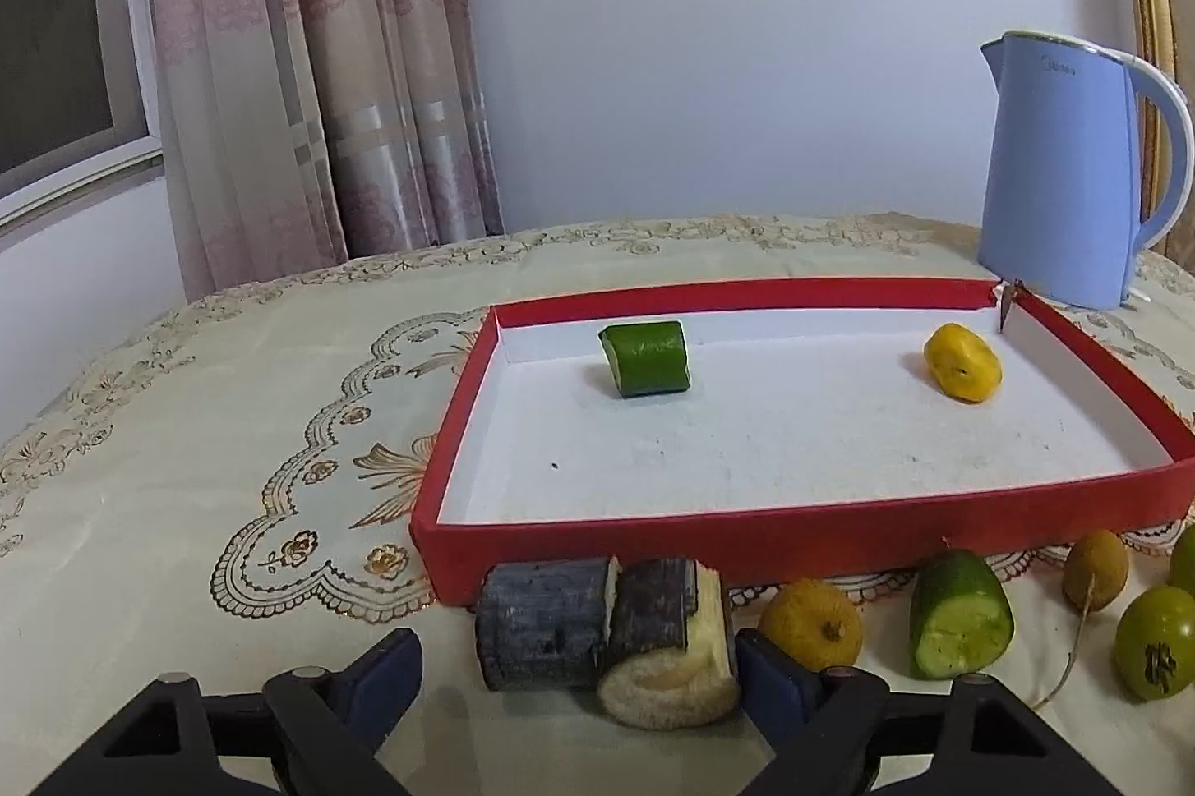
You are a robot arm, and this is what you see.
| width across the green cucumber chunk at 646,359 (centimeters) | 3 |
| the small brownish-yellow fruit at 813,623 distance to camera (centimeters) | 15 |
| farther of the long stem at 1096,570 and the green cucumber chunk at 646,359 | green cucumber chunk |
